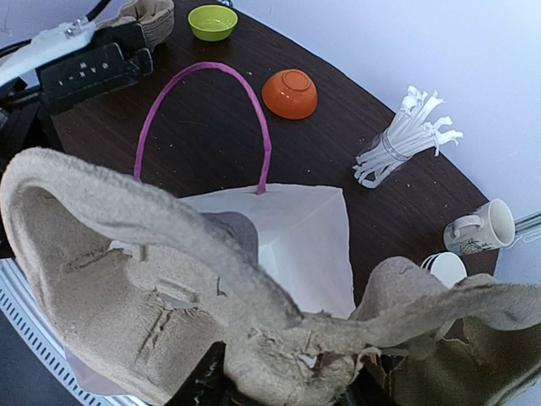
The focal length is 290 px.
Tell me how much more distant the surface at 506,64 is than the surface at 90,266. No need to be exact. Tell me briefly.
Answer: 27 cm, approximately.
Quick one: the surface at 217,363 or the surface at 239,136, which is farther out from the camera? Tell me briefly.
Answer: The surface at 239,136 is the more distant one.
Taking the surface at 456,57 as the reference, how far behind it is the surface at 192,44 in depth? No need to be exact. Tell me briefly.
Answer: 13 cm more distance.
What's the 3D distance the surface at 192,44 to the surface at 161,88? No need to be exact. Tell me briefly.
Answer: They're about 15 cm apart.
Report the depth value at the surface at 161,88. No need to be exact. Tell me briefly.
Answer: Roughly 52 cm.
